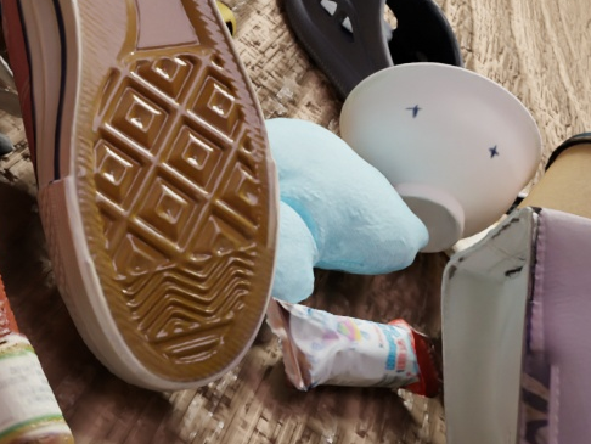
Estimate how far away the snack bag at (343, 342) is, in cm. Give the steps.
Endpoints: (280, 342), (438, 368)
Physical span ≈ 7.2 cm
Span in the image = √((438 - 280)² + (368 - 342)²) = 160 px
Focal length ≈ 1120 px
Depth = focal length × physical span / span in the image = 1120 × 7.2 / 160 = 50.4 cm
